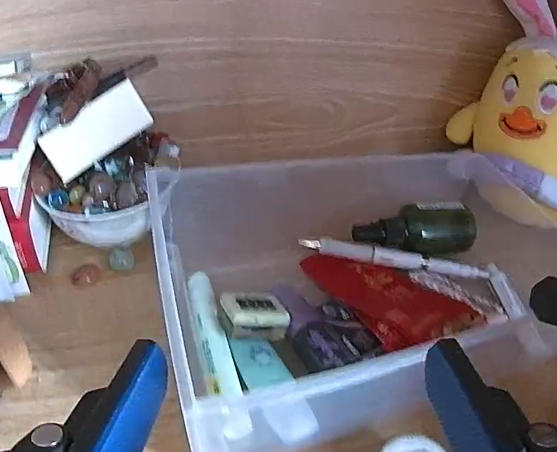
### How much farther into the scene does the dark green bottle at (420,227) lie than the small cream box at (252,313)? Use a full sentence.
The additional distance from the camera to the dark green bottle at (420,227), beyond the small cream box at (252,313), is 0.07 meters.

### Say the depth of the yellow plush chick at (550,125). Use a full sentence.
The distance between the lens and the yellow plush chick at (550,125) is 0.31 meters.

### At what distance from the camera does the white pen at (391,258) appear? Use a full sentence.
The white pen at (391,258) appears at a camera distance of 0.31 meters.

### what depth is the surface at (2,105) at
Use a full sentence.
The camera is separated from the surface at (2,105) by 0.20 meters.

### Guess how far the surface at (285,9) is from the lens. Use a full sentence.
The surface at (285,9) lies at roughly 0.32 meters from the camera.

### Okay, the surface at (370,190) versus the surface at (16,90): which one's closer to the camera? Use a full sentence.
Of the surface at (370,190) and the surface at (16,90), the one in front from the camera's view is the surface at (16,90).

### Report the depth value at the surface at (485,228). Use a full sentence.
The surface at (485,228) has a depth from the camera of 0.33 meters.

### Pick the farther one: the surface at (423,354) or the surface at (365,245). Use a full sentence.
Depth comparison of the surface at (423,354) and the surface at (365,245): the farther is the surface at (365,245).

